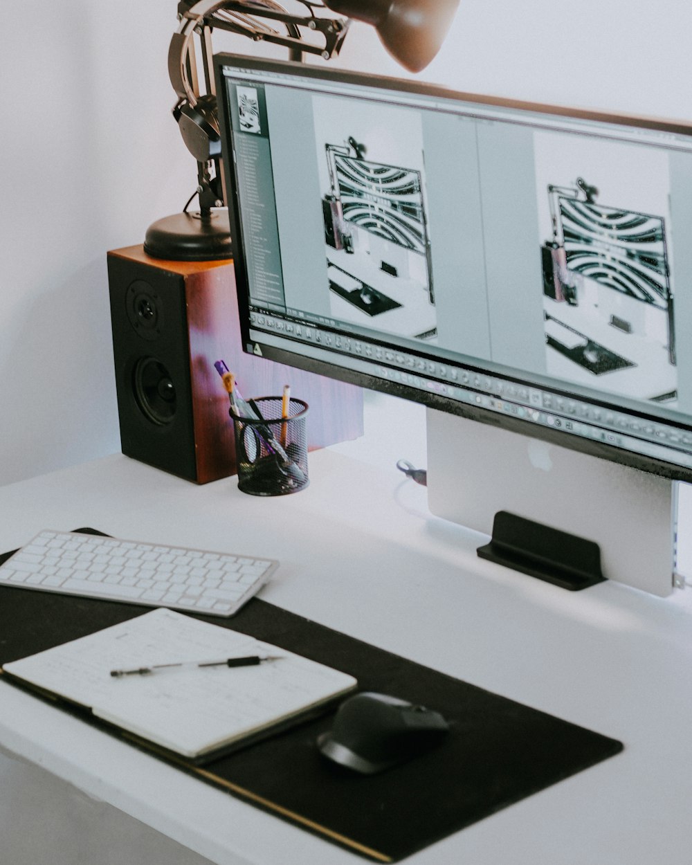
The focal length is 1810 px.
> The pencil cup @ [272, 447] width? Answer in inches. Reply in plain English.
To grasp the pencil cup @ [272, 447], the gripper must open about 3.8in.
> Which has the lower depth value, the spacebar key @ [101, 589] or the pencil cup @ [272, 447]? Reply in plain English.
In the comparison between the spacebar key @ [101, 589] and the pencil cup @ [272, 447], the closer to the camera is the spacebar key.
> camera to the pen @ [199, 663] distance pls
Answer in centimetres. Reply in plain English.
In this image, the depth of the pen @ [199, 663] is roughly 136.6cm.
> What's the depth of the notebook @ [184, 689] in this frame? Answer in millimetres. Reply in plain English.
The notebook @ [184, 689] has a depth from the camera of 1335mm.
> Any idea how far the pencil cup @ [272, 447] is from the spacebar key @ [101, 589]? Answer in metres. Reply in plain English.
A string stretched from the pencil cup @ [272, 447] to the spacebar key @ [101, 589] would measure 0.299m.
